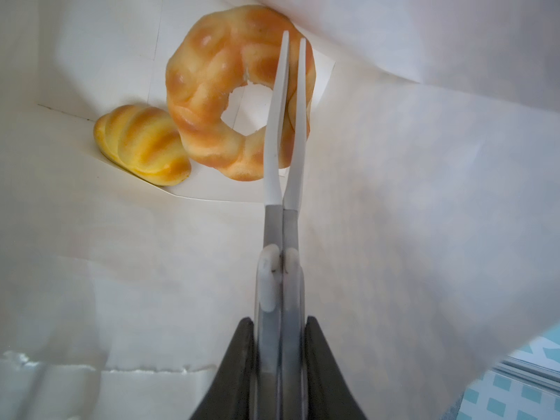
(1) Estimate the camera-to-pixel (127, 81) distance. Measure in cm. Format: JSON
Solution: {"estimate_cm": 22.9}
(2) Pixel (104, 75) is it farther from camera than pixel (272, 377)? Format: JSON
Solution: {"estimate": true}
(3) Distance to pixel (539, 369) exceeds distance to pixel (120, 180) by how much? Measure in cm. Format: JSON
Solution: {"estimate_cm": 30.6}
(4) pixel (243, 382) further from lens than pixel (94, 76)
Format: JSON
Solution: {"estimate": false}
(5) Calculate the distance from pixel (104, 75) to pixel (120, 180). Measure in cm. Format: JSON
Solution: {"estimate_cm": 9.5}
